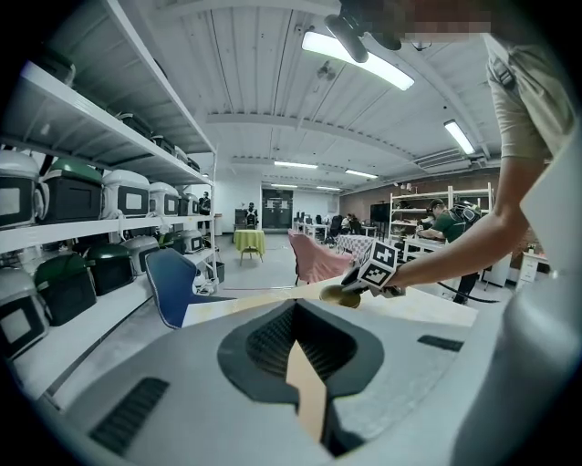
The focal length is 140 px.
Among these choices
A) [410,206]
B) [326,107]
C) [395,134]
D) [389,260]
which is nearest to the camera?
[389,260]

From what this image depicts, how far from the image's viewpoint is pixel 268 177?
495.1 centimetres

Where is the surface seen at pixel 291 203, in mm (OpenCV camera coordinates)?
(18, -1185, 5482)

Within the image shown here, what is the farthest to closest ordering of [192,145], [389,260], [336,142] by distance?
[336,142] → [192,145] → [389,260]

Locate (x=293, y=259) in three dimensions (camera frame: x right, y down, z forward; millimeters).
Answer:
(56, 656, 3361)

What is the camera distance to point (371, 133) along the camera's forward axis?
2.303 metres

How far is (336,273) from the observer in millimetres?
1591

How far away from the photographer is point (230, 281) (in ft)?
6.825

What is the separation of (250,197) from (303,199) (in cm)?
204.5

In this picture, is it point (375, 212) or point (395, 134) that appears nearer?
point (395, 134)

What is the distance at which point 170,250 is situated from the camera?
779mm

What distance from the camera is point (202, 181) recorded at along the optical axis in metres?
1.285

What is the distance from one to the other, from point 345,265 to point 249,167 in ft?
14.939

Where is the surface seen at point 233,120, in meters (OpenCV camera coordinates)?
(-1.030, -1.988, 1.927)

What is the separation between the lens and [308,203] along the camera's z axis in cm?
539.1

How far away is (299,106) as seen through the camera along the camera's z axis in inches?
71.59

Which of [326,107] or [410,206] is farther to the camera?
[410,206]

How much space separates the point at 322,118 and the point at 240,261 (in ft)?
10.926

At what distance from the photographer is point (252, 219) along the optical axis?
15.659 ft

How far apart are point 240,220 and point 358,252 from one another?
4112 millimetres

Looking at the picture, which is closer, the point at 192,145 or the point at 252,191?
the point at 192,145

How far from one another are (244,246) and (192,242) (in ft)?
4.230

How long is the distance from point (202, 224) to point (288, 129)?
13.465 feet
